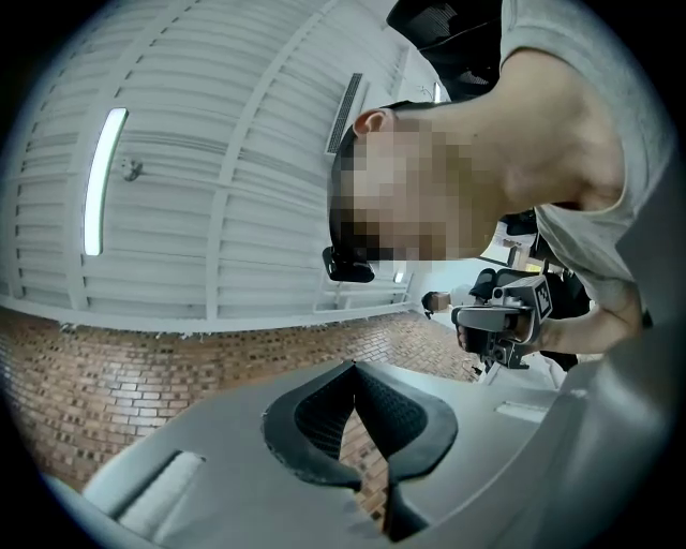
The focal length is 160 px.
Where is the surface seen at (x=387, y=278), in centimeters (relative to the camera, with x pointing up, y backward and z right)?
(-6.0, -267.7, 72.2)

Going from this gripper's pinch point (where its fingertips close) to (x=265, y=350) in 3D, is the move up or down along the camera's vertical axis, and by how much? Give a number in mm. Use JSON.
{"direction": "down", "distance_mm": 579}

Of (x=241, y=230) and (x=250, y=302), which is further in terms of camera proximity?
(x=250, y=302)

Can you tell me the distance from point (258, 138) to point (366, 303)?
8.304ft

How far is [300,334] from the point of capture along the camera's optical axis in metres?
1.562

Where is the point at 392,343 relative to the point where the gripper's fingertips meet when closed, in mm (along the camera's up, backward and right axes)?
(-761, -1670, 558)

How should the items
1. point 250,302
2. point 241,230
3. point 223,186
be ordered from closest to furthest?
1. point 223,186
2. point 241,230
3. point 250,302

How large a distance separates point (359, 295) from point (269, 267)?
1300 mm

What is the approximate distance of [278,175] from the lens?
145.9 cm

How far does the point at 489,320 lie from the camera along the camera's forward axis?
0.536ft

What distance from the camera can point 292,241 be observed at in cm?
178.2

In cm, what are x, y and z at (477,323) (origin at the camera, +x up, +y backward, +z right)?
(-6.4, -17.2, 17.3)

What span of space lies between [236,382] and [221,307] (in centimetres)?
99.7

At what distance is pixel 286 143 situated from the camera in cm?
137.5

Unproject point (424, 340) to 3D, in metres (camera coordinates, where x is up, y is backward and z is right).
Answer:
(-0.900, -1.990, 1.095)

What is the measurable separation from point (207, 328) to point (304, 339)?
93.3 centimetres

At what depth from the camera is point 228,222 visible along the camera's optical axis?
1.342 m

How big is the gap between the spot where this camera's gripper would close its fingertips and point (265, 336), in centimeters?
156.0

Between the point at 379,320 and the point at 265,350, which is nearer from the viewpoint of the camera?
the point at 265,350

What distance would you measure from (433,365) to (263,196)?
2518 millimetres

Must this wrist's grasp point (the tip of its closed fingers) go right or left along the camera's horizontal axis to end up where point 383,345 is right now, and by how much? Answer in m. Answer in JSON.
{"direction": "right", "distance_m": 0.422}

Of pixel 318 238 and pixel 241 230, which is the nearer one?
pixel 241 230

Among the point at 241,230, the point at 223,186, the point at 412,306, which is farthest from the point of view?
the point at 412,306

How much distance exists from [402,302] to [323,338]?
192.3cm

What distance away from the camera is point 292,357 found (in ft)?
3.995

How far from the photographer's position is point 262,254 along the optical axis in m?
1.633

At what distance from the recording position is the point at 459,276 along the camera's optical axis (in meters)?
2.663
